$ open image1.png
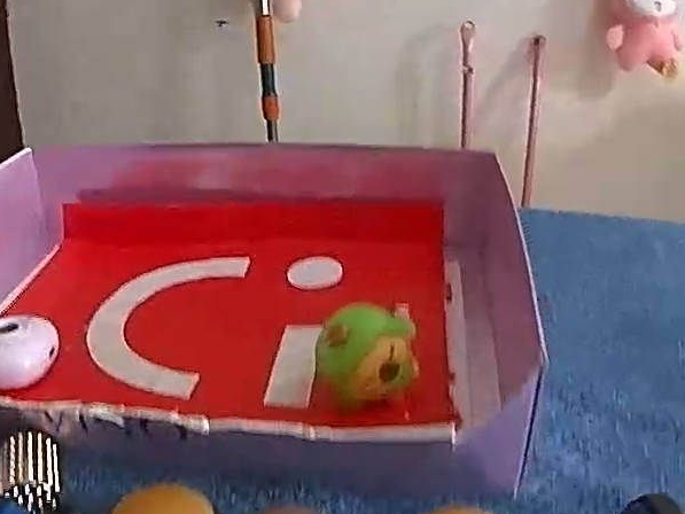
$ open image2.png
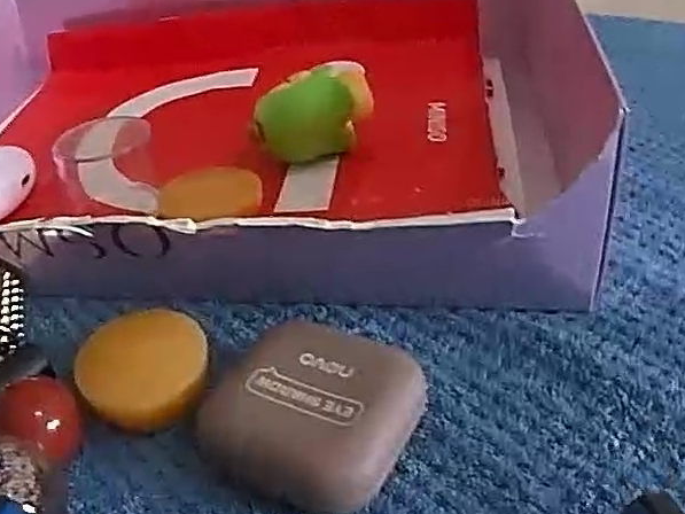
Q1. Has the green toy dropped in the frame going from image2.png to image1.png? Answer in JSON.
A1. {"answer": "yes"}

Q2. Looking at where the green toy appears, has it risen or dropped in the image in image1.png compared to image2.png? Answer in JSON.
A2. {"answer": "dropped"}

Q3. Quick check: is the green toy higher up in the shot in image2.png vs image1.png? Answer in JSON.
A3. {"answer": "yes"}

